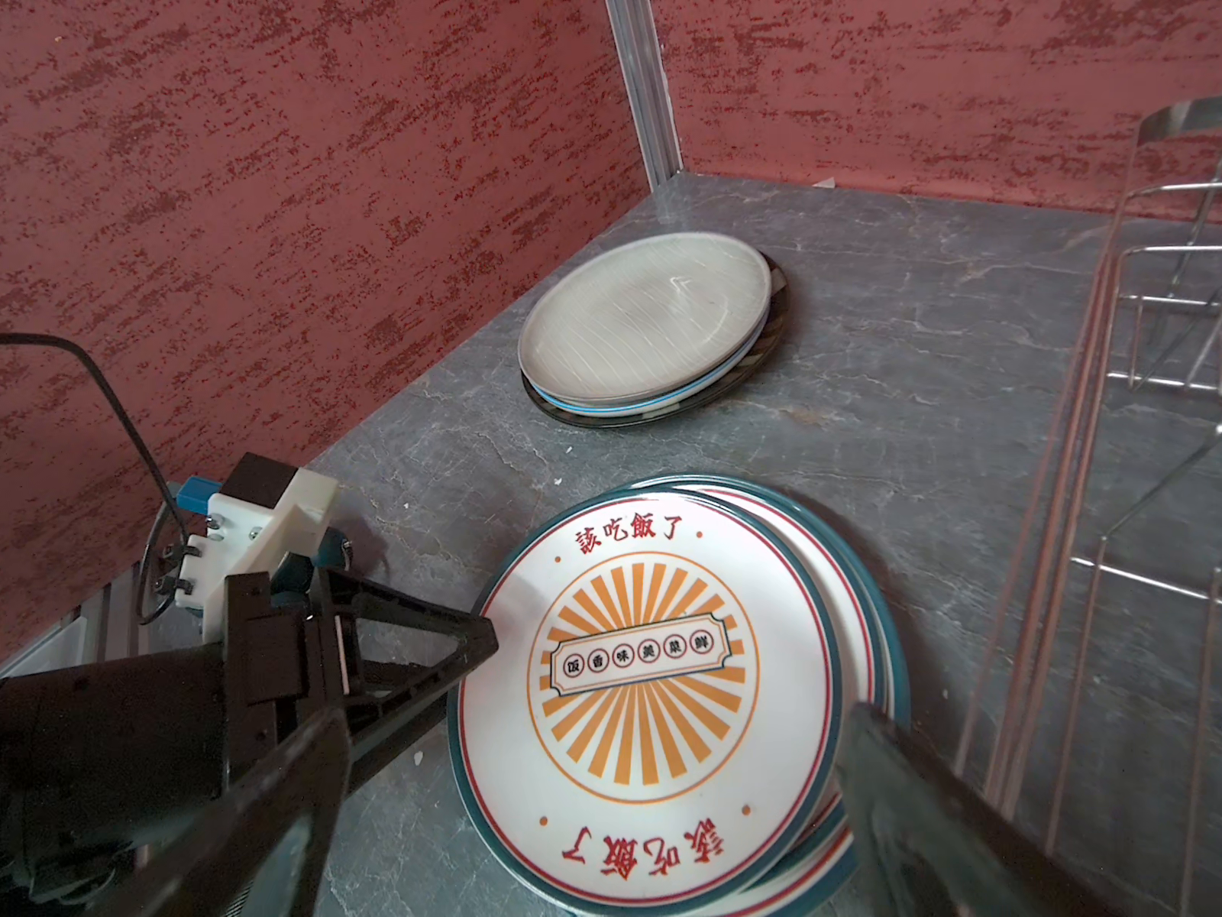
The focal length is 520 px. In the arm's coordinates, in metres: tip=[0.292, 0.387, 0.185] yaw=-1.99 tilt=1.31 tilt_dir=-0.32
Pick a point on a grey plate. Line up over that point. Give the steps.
Grey plate: pixel (643, 317)
Where the gripper would land: (718, 883)
Error right in the picture ~ 0.008 m, ignoring height (the point only appears left of the landing spot because of the viewpoint)
Error up in the picture ~ 0.352 m
Picture right, in the arm's axes = (cos(yaw), sin(yaw)) = (cos(-1.99), sin(-1.99)) = (-0.407, -0.913)
Picture up, in the arm's axes = (-sin(yaw), cos(yaw)) = (0.913, -0.407)
Move = error right * picture right + error up * picture up = 0.008 * (-0.407, -0.913) + 0.352 * (0.913, -0.407) = (0.318, -0.151) m
Goal = tip + move = (0.292, 0.387) + (0.318, -0.151) = (0.610, 0.236) m
Distance to move = sqrt(0.318**2 + (-0.151)**2) = 0.352 m
Lined up already (within 0.02 m)? 0.352 >= 0.02, so no
